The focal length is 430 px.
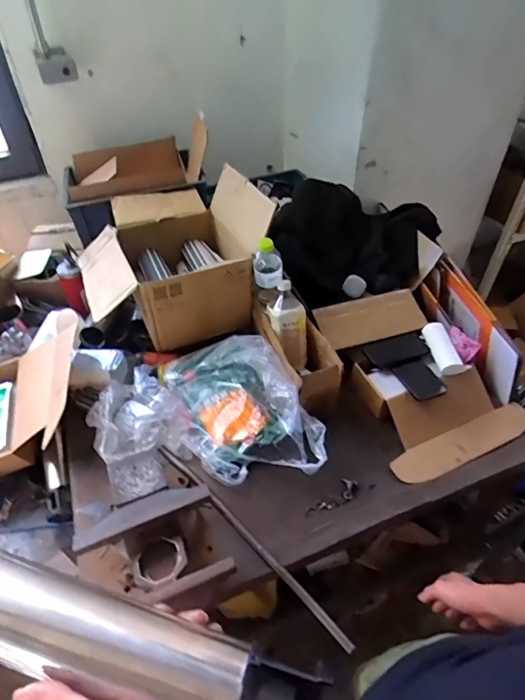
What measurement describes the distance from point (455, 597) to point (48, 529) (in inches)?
32.10

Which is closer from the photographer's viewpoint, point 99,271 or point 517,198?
point 99,271

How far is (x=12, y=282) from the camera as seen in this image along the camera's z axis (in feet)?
4.130

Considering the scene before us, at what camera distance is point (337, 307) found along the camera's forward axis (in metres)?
1.116

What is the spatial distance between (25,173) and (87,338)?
0.789 meters

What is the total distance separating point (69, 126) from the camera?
4.635ft

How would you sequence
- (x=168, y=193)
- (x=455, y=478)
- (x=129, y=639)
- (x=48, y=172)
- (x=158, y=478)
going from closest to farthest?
(x=129, y=639) → (x=158, y=478) → (x=455, y=478) → (x=168, y=193) → (x=48, y=172)

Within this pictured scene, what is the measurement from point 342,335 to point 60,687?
96.2 cm

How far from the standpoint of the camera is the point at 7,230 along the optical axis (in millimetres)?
1532

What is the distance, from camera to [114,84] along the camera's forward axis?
1.362 m

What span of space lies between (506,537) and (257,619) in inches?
32.26

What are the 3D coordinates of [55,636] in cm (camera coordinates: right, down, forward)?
(-14.2, 19.6, 29.4)

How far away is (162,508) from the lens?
2.096 ft

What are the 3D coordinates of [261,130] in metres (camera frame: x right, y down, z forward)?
(-0.006, -0.895, 1.753)

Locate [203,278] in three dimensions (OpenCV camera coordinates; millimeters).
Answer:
(-135, -163, 982)

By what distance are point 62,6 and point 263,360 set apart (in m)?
1.157

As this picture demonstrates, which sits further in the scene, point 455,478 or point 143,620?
point 455,478

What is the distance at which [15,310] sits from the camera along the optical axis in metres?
1.219

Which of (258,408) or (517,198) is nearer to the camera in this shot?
(258,408)

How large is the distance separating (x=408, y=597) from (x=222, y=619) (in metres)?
0.566

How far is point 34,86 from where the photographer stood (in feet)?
4.331

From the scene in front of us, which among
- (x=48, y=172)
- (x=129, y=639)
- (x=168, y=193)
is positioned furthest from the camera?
(x=48, y=172)

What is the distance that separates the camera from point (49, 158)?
1.463 metres
